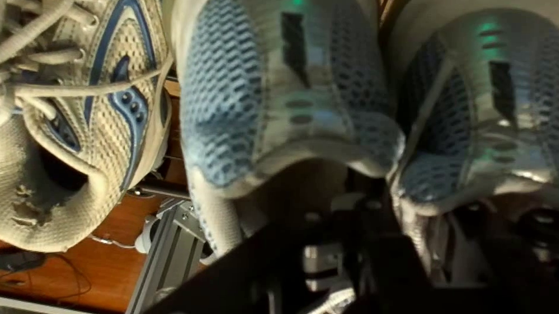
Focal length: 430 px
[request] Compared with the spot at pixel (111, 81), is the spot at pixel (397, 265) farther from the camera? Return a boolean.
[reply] False
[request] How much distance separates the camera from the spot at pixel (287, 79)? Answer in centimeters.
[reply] 11.3 centimetres
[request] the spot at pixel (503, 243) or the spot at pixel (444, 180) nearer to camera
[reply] The spot at pixel (503, 243)
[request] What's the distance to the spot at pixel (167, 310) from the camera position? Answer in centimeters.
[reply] 8.9 centimetres
